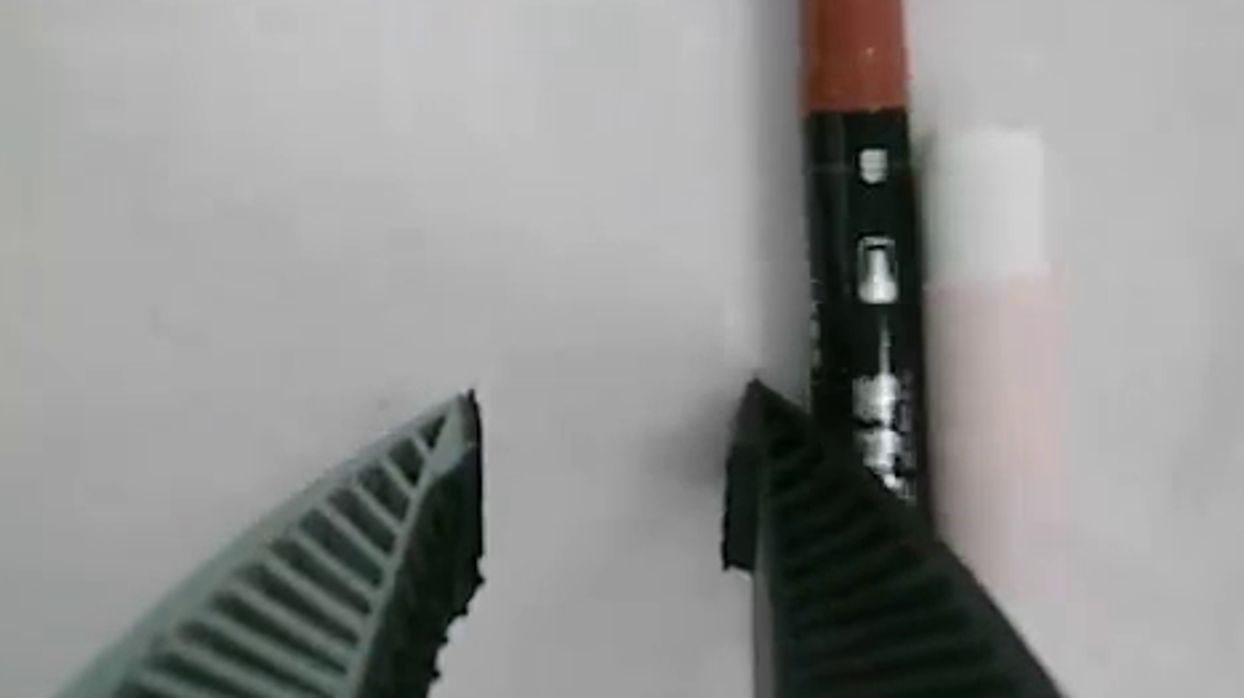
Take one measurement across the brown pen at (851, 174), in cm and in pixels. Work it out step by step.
Actual span: about 1.2 cm
Edges: (804, 176), (911, 172)
Apparent span = sqrt((911 - 804)^2 + (176 - 172)^2) = 107 px
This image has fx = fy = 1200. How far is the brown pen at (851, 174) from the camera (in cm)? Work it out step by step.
Distance = focal length * actual span / apparent span = 1200 * 1.2 / 107 = 13.5 cm
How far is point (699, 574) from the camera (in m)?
0.149
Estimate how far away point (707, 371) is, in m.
0.148
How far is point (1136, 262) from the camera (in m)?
0.137
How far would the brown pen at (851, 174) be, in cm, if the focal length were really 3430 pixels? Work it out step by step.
Distance = focal length * actual span / apparent span = 3430 * 1.2 / 107 = 38.5 cm
